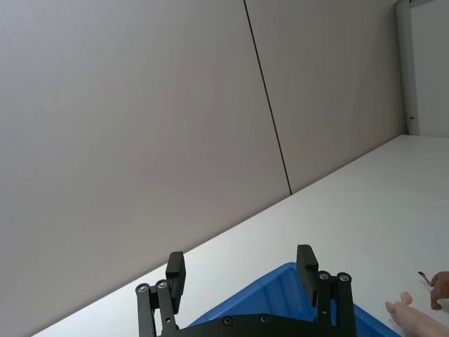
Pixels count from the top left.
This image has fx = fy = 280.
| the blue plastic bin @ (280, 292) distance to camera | 33.7 cm |
